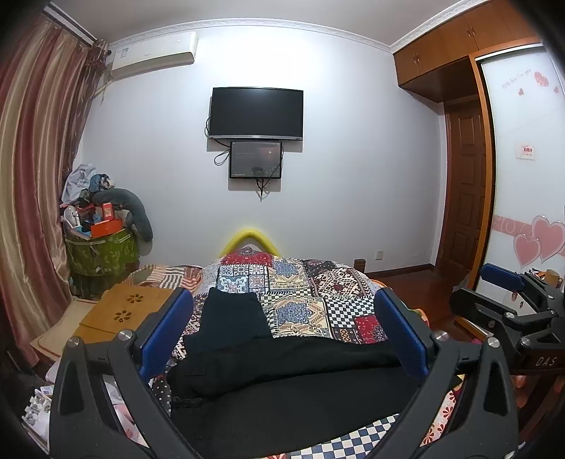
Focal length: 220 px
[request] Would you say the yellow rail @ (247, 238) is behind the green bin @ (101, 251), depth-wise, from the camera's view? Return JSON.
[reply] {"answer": true}
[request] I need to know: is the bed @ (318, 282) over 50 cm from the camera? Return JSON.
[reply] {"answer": true}
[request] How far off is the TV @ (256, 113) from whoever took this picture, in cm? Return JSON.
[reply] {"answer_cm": 149.6}
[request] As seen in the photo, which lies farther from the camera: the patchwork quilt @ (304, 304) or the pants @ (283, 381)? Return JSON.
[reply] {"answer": "patchwork quilt"}
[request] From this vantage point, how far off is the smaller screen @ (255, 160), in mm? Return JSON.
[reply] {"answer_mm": 1569}
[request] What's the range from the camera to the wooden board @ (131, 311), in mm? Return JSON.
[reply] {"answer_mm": 641}
